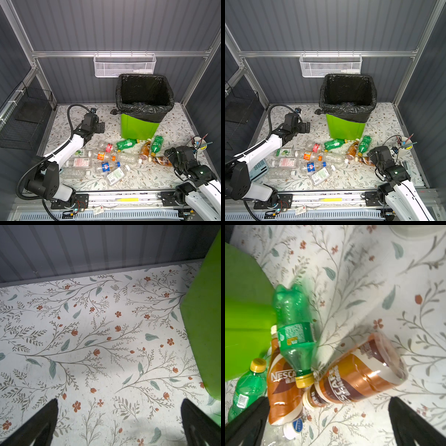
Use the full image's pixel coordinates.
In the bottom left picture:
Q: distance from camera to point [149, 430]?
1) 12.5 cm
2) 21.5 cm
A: 2) 21.5 cm
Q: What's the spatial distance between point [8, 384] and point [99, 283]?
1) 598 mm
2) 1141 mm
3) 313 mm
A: 3) 313 mm
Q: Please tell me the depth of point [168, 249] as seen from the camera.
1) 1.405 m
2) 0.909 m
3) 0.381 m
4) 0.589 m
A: 3) 0.381 m
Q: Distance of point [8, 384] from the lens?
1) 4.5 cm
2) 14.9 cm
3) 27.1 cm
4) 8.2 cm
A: 3) 27.1 cm
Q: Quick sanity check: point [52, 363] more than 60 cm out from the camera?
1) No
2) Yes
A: 1) No
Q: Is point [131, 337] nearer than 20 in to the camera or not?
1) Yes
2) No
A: 1) Yes
